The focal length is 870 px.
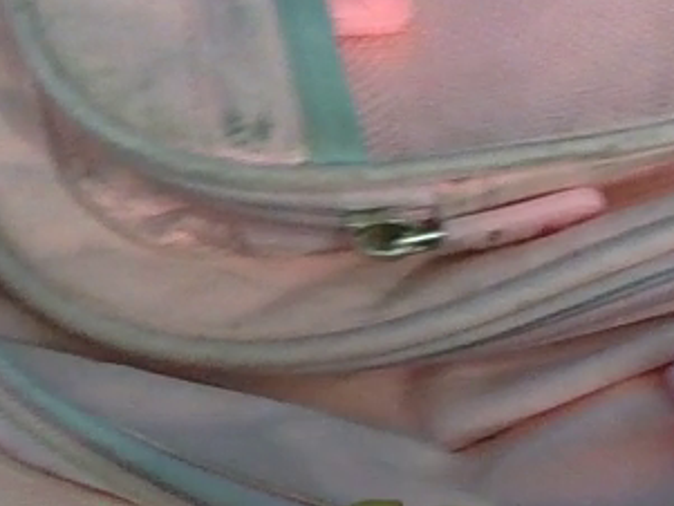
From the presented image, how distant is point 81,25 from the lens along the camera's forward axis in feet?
0.517

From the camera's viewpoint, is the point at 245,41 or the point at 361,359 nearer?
the point at 361,359

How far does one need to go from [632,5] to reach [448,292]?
7.5 centimetres

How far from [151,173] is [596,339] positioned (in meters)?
0.076

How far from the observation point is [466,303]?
0.137 metres

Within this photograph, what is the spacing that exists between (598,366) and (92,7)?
0.108m

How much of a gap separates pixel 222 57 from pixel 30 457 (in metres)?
0.075

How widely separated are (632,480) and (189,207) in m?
0.081

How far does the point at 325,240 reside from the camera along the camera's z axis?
14.6cm

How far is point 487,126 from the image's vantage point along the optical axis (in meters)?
0.152

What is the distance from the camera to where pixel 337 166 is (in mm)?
143

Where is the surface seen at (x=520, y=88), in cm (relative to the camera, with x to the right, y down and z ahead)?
(3.4, -3.0, 15.8)

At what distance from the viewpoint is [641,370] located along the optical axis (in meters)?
0.132

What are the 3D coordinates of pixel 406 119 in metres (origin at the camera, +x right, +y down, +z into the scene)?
(0.012, -0.023, 0.152)

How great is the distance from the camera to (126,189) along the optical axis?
0.147 m

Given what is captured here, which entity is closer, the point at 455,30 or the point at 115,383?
the point at 115,383

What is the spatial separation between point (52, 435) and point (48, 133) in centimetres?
5.4

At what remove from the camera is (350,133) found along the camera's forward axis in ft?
0.490

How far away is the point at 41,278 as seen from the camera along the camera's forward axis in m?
0.142

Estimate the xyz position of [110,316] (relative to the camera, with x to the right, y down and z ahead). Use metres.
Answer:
(-0.035, 0.010, 0.141)
